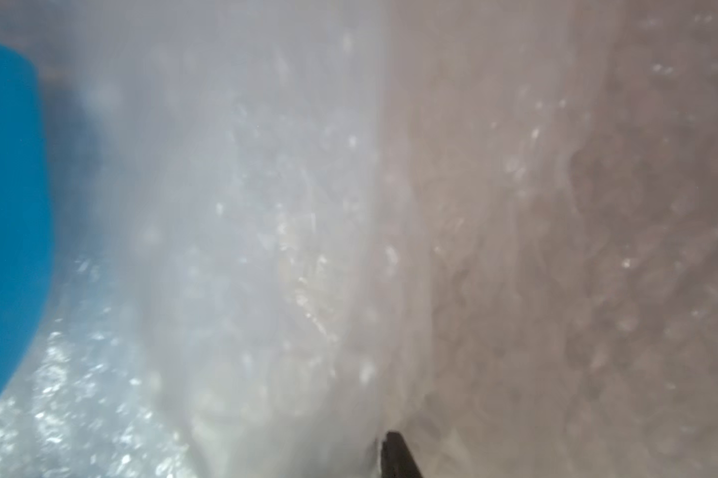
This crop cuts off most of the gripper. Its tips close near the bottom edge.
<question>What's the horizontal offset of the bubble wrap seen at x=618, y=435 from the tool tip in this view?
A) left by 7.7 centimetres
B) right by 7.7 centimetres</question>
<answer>B) right by 7.7 centimetres</answer>
